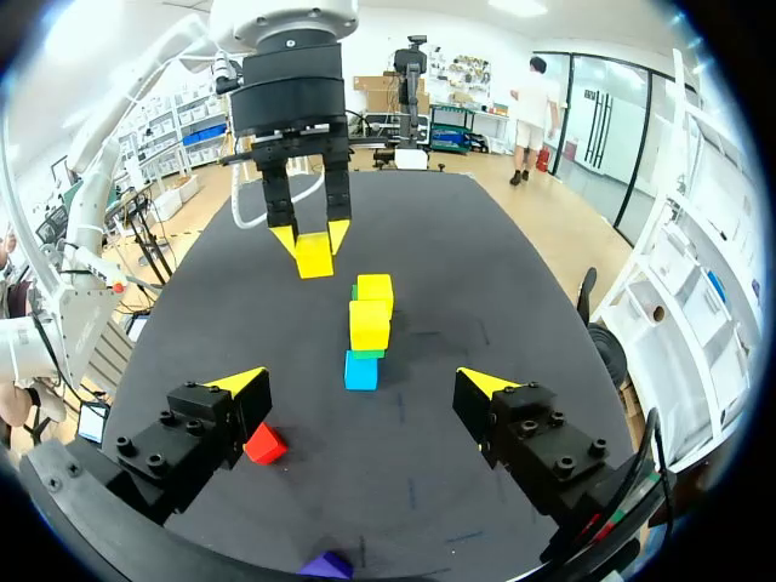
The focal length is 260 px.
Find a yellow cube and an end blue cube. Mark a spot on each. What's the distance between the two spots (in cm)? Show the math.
Yellow cube: at (370, 324), depth ≈ 19.3 cm
End blue cube: at (359, 370), depth ≈ 22.9 cm
Offset across the image ≈ 5.1 cm
Depth offset = 22.9 - 19.3 = 3.6 cm
Straight-line distance = √(offset across the image² + depth offset²) = √(5.1² + 3.6²) = 6.2 cm
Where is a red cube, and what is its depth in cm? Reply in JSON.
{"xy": [264, 448], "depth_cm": 16.7}
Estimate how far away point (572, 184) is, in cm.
293.2
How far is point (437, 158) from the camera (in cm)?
320.0
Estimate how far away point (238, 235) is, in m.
0.45
